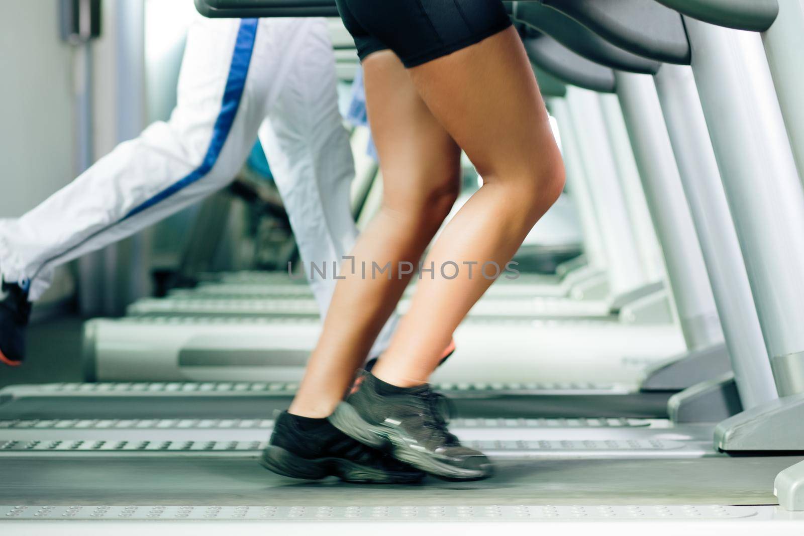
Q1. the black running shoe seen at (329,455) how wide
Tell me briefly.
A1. Something like 0.08 m.

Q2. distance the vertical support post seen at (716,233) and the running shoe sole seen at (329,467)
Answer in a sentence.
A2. That's roughly 0.95 m.

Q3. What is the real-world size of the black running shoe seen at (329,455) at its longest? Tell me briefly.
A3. Roughly 0.25 m.

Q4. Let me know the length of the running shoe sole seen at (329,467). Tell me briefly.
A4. Approximately 0.26 m.

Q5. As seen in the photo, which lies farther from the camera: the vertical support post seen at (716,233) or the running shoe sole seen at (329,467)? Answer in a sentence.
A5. The vertical support post is the more distant one.

